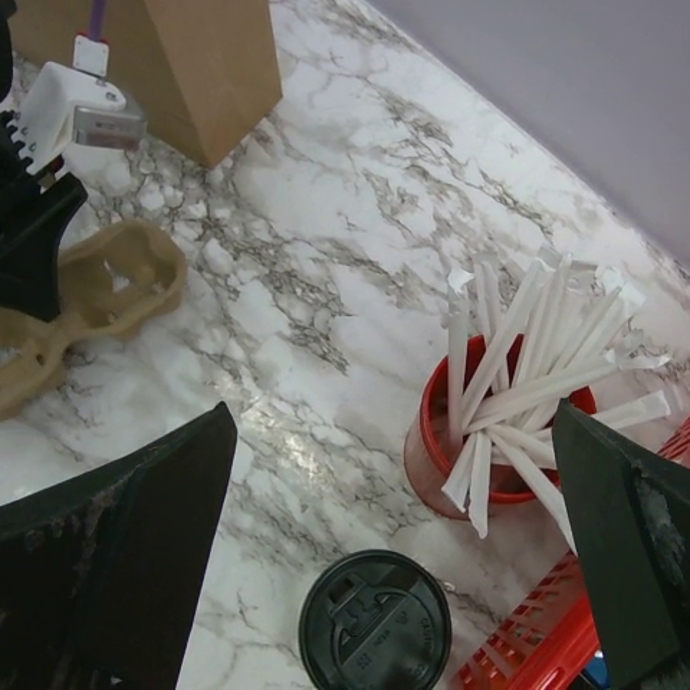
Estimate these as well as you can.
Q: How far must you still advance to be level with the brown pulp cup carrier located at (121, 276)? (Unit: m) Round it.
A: 0.29 m.
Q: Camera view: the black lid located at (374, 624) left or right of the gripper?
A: Left.
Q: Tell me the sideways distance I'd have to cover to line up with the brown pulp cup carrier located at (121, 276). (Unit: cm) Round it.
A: Left by 25 cm.
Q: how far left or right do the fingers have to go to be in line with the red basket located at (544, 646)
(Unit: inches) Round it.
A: Right by 2 in.
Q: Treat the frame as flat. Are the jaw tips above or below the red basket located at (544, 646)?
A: Above.
